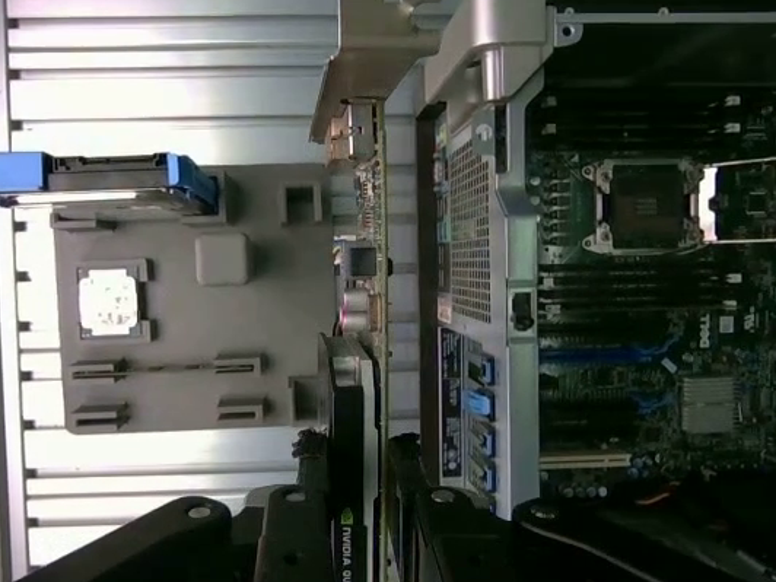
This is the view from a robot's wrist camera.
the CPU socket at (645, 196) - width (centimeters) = 8
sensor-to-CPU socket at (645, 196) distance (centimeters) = 45
